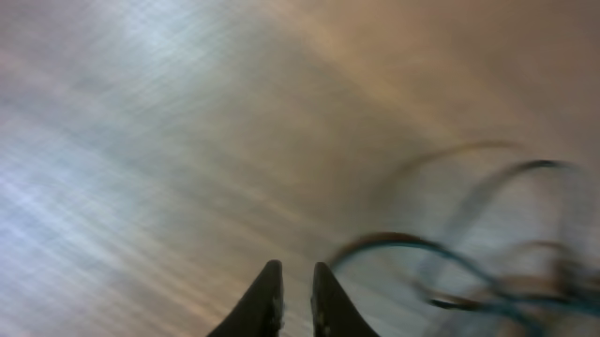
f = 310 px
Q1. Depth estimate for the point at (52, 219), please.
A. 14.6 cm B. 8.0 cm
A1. A

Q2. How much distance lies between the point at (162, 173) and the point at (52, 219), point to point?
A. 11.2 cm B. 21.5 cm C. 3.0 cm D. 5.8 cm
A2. D

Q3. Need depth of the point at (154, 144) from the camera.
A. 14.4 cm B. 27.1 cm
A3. A

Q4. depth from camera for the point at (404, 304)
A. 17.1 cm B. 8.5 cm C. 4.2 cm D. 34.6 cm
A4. A

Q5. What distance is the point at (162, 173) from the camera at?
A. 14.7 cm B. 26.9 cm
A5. A

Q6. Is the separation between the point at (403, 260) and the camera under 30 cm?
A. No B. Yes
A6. B

